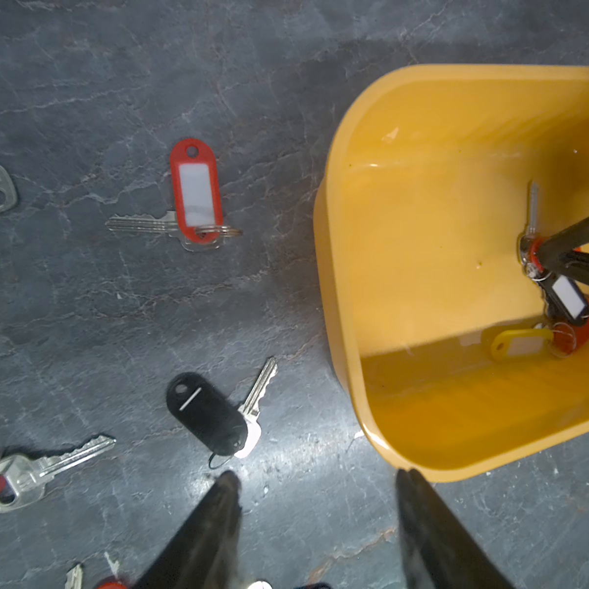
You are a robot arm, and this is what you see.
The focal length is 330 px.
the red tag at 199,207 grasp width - 2.2 cm.
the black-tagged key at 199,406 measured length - 5.0 cm.
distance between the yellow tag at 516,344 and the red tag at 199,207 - 21.6 cm.
